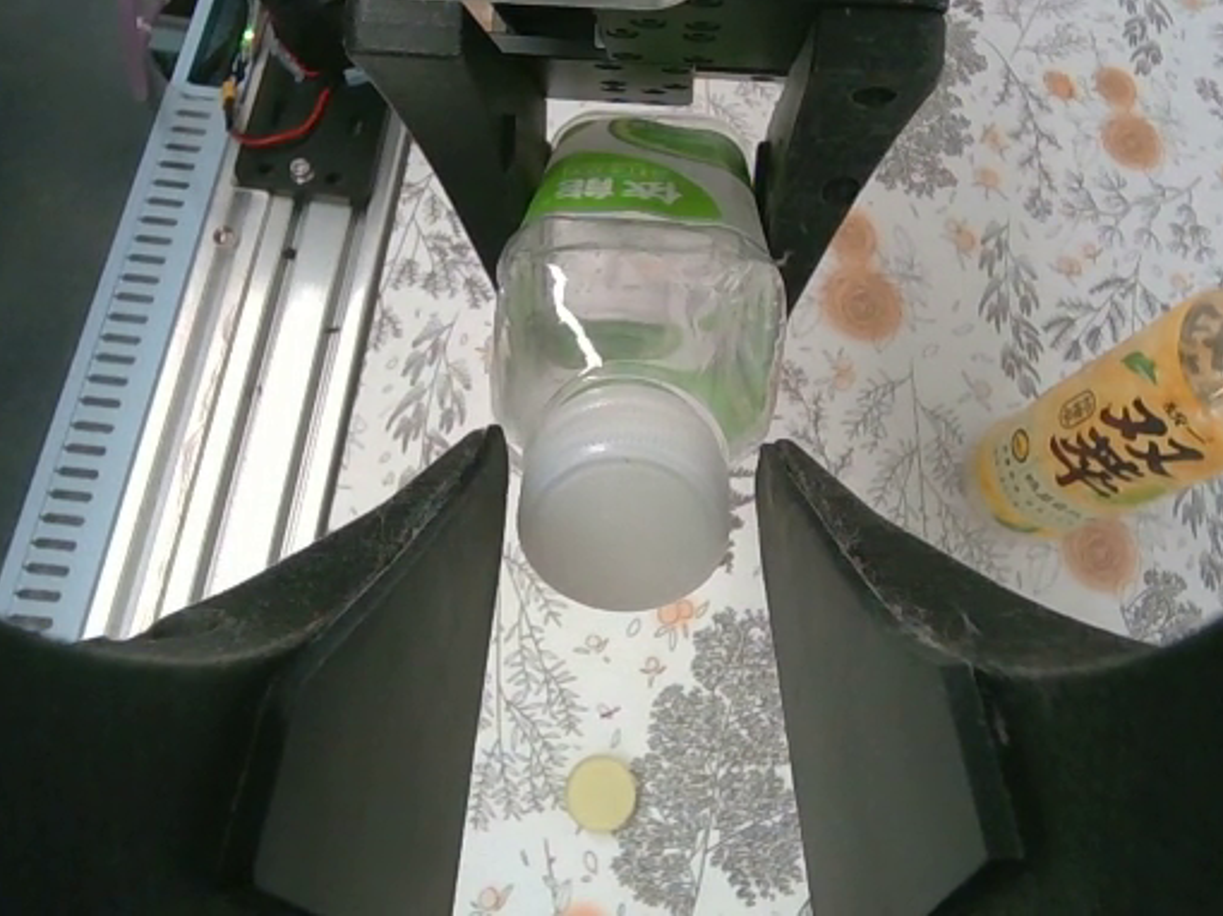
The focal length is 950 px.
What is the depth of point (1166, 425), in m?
0.335
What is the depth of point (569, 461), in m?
0.137
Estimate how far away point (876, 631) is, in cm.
7.6
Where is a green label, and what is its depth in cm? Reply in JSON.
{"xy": [627, 188], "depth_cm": 19.3}
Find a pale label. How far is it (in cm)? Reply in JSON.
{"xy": [1142, 425], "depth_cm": 34.6}
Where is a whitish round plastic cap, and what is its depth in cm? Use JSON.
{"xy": [619, 535], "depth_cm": 14.0}
